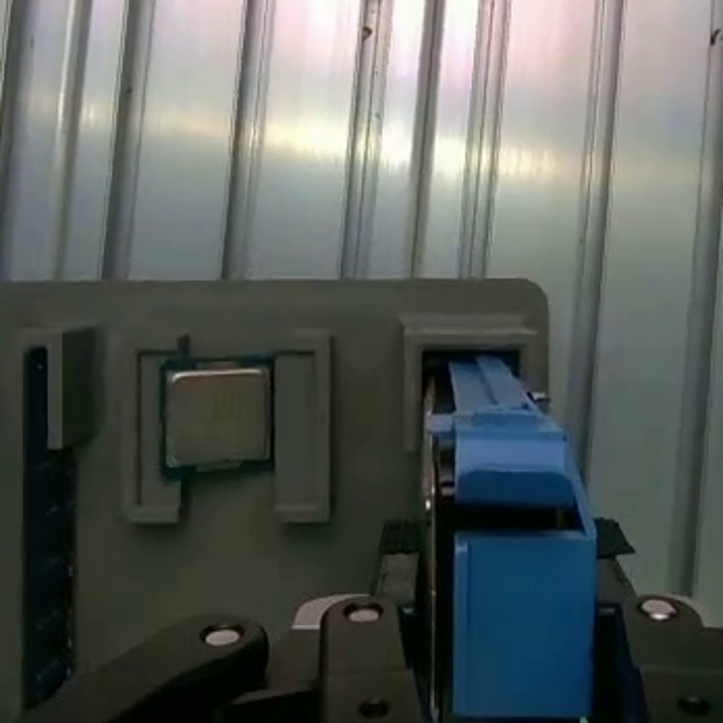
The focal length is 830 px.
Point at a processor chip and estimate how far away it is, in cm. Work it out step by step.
Location: (219, 416)
Opposite edges: (165, 417), (271, 417)
Span in pixels = 271 - 165 = 106 px
Physical span ≈ 3.2 cm
Depth = focal length * physical span / span in pixels = 830 * 3.2 / 106 = 25.1 cm
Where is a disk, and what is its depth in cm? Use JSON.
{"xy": [497, 437], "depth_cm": 13.1}
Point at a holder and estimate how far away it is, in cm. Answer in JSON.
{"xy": [11, 331], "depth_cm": 26.4}
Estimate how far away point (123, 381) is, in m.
0.263
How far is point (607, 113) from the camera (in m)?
0.285
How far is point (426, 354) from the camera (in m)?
0.236
